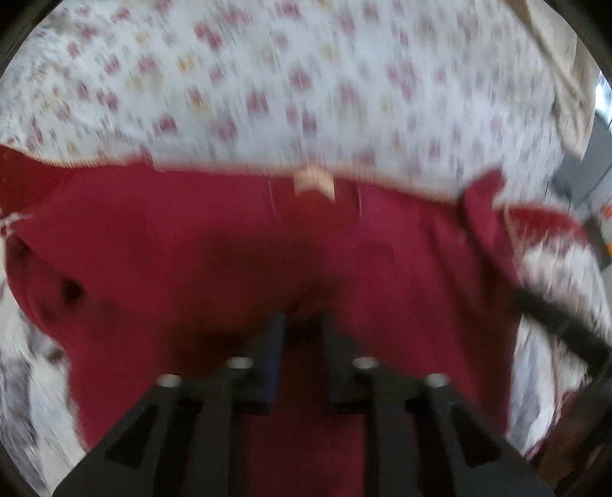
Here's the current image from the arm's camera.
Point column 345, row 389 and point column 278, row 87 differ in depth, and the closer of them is point column 345, row 389.
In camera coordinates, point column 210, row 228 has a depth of 17 centimeters.
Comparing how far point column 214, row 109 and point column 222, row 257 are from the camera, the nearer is point column 222, row 257.
